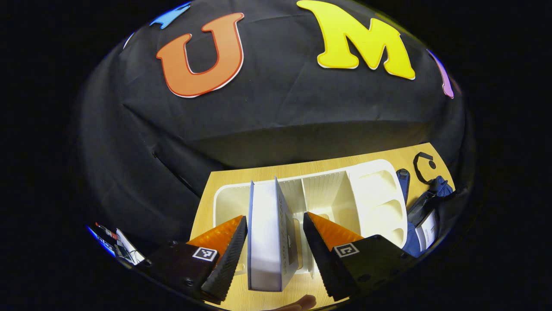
> Does the gap between the lens and the white bookshelf at (371, 190) exceed 4 inches?
Yes
> Any idea how far the white bookshelf at (371, 190) is from the point at (172, 86) in inches? No need to be exact. Write numbers in words.
Twenty-two inches
> Distance of the upright book at (265, 233) from the lens in inches? No need to be exact. Write numbers in words.
Five inches
> Is the camera more than 40 inches away from the point at (352, 144)?
No
> Out of the point at (183, 114) and the point at (172, 86), which one is the farther away?
The point at (183, 114)
> Taking depth into account, what's the distance between the upright book at (265, 233) and the point at (211, 138) in inches? No need to be exact. Write numbers in words.
Fifteen inches
> If I'm looking through this camera, how far away is the point at (217, 193) in inches? No need to be exact. Write numbers in words.
Nine inches
